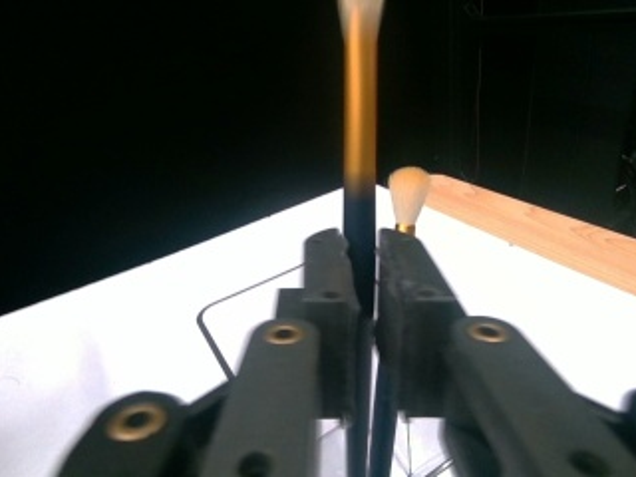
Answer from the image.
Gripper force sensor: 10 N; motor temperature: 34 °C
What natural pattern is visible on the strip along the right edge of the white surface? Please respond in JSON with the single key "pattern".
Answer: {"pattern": "wood grain"}
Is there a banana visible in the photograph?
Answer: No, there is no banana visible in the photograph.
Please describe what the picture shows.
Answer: The picture shows a dark gripper holding a slender brush upright above a white surface, with another pale-bristled brush behind it, a wooden strip to the right and a black background.
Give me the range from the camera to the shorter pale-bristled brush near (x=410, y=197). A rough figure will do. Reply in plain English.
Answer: Its depth is about 14 centimeters.
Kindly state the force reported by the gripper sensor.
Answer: 10 N
